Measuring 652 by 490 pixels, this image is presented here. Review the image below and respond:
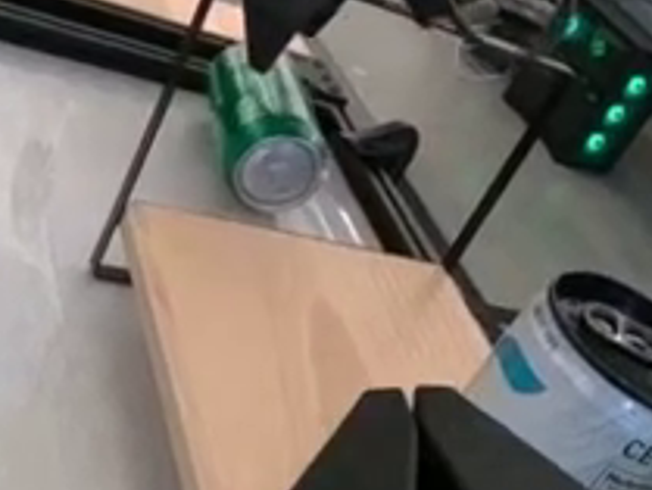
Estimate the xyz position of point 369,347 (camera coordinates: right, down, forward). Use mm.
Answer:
(21, 50, 494)

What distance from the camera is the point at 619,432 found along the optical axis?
0.24 m

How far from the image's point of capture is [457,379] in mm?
507

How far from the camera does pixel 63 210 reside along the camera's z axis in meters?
0.55

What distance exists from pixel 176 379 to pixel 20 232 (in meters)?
0.16

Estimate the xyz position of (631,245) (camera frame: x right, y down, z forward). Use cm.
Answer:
(99.2, 0.0, 329.9)

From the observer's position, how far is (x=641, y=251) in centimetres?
329.0

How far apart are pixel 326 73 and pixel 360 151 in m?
0.11

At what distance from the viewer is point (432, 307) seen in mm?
553

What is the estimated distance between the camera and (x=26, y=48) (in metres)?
0.68

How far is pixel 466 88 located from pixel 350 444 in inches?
150.83

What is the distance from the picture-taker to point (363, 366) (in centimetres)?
47.9

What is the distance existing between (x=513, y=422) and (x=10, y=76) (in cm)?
48.3

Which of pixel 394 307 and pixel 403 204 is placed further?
pixel 403 204

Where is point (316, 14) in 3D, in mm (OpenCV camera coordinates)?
(-5, -119, 524)

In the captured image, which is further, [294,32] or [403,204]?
[403,204]

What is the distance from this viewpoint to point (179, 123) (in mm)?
694

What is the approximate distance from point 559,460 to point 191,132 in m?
0.48

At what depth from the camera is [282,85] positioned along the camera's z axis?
2.175ft

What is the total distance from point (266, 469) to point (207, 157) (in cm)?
32.1
